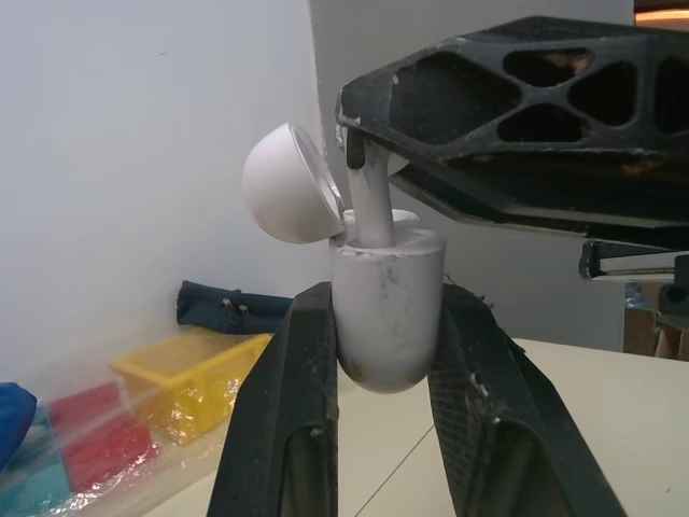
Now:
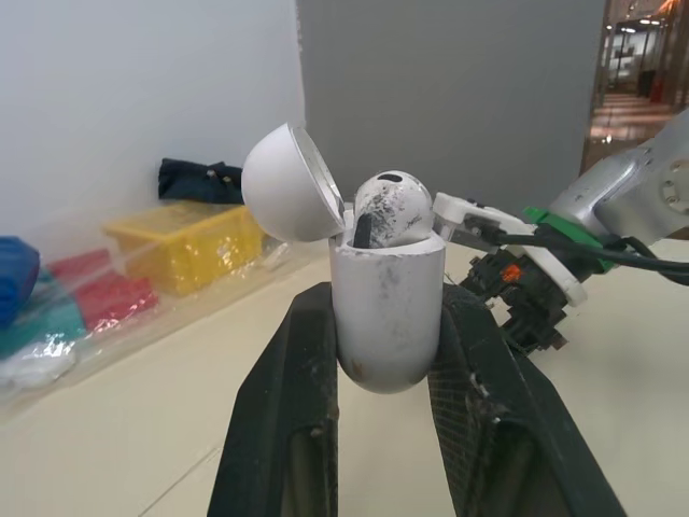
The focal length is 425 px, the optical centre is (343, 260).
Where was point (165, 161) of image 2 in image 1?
[185, 283]
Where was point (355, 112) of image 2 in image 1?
hidden
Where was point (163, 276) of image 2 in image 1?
[165, 424]
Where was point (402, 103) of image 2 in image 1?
[425, 215]
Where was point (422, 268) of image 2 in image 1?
moved
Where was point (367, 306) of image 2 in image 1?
moved
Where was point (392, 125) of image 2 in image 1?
hidden
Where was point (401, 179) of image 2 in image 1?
moved
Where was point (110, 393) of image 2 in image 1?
out of view
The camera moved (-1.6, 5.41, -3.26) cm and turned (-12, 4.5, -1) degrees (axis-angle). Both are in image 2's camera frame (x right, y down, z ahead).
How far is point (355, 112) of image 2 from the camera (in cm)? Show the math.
In image 1: hidden, so can't triangulate
Depth: about 86.6 cm
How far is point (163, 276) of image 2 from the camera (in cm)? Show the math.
In image 1: (165, 424)
Lens distortion: small
Without the rotation = (165, 424) rotated by (12, -4.5, 1) degrees = (134, 329)
Disparity in y = 329 - 276 = 53 px
Pixels from centre = 329 - 260 = 69 px
Depth = (focal length * move down - pixels from centre * move ahead) / disparity = (425 * 5.41 - 69 * (-3.26)) / 53 = (2299.25 - (-224.94)) / 53 = 2524.19 / 53 = 47.6 cm
